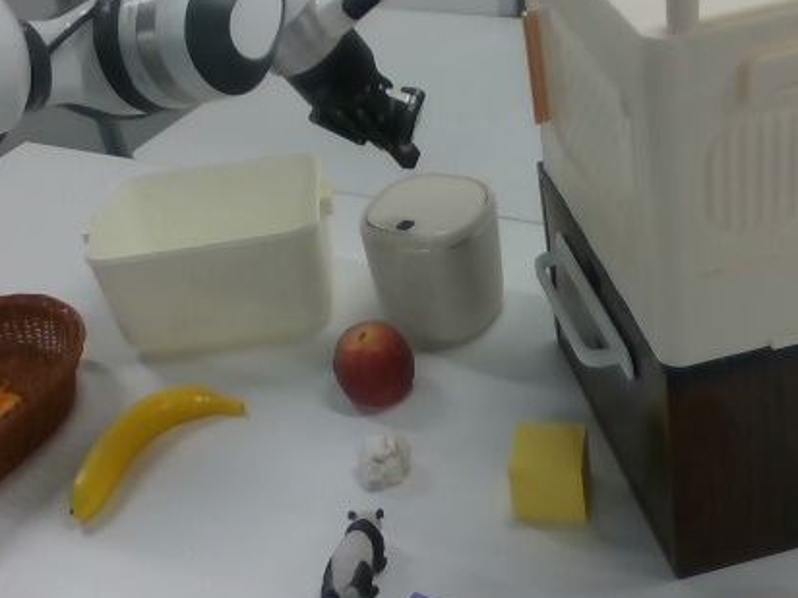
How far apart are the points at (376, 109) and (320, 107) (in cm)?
5.3
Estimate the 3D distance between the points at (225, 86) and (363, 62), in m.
0.178
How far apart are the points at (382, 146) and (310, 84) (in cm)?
12.5
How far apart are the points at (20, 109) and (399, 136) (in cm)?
42.9
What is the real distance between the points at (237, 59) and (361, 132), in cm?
24.0
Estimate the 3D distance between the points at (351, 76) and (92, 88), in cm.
22.0
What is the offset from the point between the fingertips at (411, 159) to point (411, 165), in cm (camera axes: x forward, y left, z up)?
-1.1, -0.1, -0.7
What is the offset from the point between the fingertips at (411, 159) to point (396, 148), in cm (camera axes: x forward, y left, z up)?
-3.3, 1.3, 0.8
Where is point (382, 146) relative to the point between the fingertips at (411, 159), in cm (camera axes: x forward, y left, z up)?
-3.2, 2.6, 0.9
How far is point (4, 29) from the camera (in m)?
0.681
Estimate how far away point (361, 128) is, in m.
1.082
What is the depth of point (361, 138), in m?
1.109
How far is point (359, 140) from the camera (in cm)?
111.2
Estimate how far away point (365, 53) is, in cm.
101.9
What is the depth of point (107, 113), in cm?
92.3
